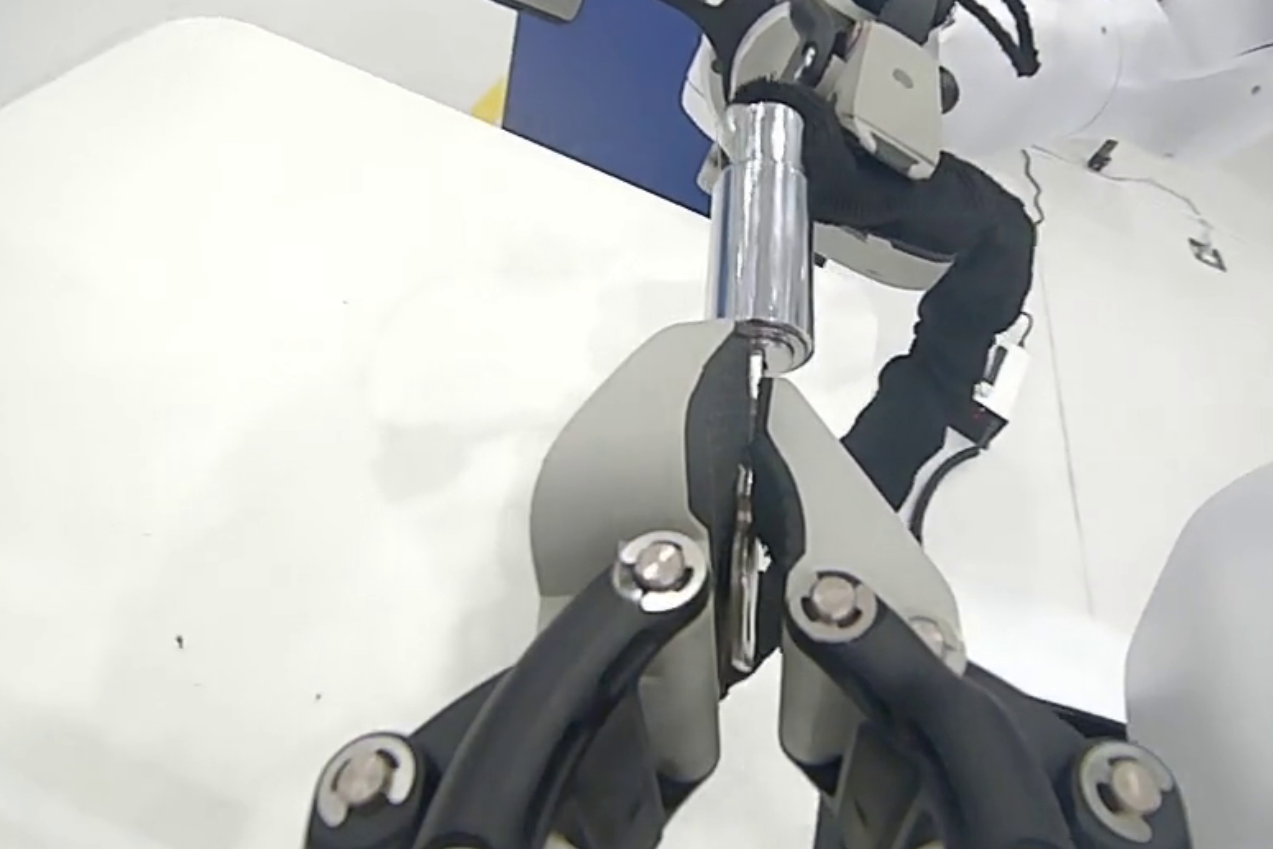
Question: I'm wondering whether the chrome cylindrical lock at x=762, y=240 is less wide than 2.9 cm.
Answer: yes

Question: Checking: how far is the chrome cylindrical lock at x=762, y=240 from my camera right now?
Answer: Its depth is about 142 mm.

